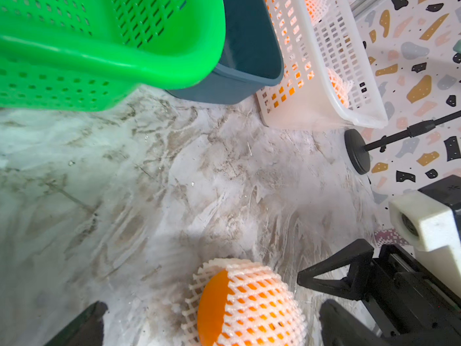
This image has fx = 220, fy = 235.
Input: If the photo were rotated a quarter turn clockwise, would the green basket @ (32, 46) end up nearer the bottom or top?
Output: top
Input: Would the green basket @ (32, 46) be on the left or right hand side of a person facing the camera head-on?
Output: right
